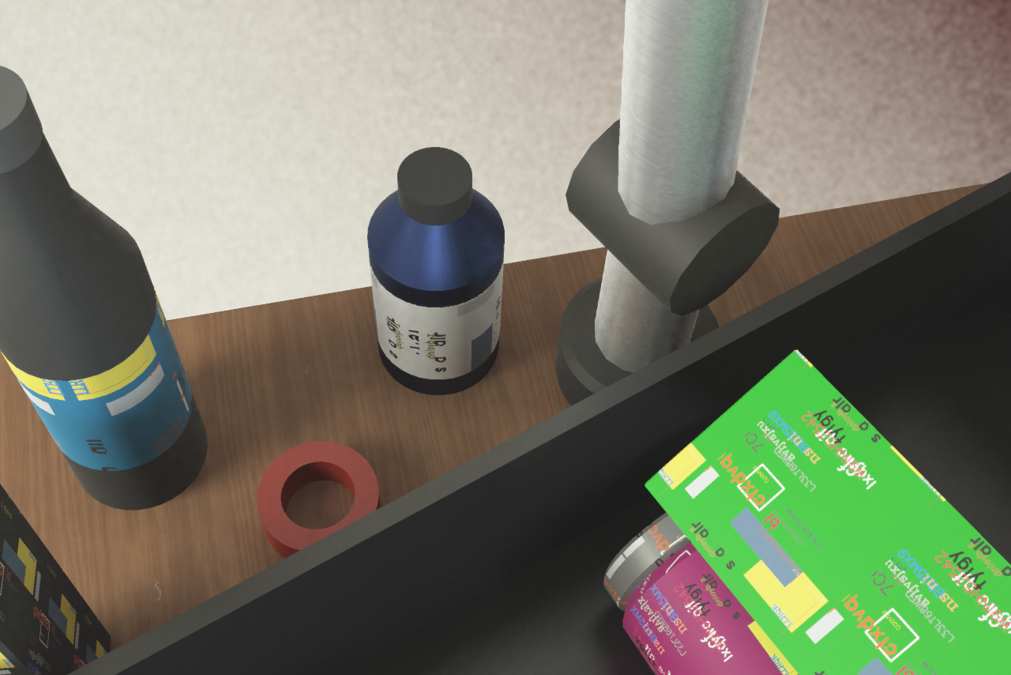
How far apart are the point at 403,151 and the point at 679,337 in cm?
114.9

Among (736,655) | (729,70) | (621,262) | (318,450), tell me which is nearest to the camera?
(729,70)

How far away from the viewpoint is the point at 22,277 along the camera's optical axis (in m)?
0.417

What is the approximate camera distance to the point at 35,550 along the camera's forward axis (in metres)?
0.428

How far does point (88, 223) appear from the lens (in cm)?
42.5

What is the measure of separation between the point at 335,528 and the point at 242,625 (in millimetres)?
114

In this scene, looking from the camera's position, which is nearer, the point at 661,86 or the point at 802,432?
the point at 802,432

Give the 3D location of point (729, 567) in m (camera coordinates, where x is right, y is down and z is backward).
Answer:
(0.065, 0.067, -0.361)

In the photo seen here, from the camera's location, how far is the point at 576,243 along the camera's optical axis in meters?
1.572

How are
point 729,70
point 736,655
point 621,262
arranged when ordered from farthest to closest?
point 621,262, point 736,655, point 729,70

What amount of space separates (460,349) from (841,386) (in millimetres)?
185

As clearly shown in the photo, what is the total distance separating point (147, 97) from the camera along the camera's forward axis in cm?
167.6

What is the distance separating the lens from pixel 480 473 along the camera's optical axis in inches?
17.15

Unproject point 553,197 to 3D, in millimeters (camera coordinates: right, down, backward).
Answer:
(62, -181, -1610)

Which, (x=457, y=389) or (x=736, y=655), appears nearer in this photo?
(x=736, y=655)

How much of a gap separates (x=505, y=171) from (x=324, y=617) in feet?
3.998

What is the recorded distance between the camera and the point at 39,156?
1.276ft

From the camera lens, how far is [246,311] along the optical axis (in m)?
0.610

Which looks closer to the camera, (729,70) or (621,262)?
(729,70)

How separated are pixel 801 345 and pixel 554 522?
125 mm

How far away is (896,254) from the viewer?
493mm

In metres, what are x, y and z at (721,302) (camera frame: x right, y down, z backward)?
(0.108, -0.018, -0.622)

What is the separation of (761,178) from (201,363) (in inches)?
46.11
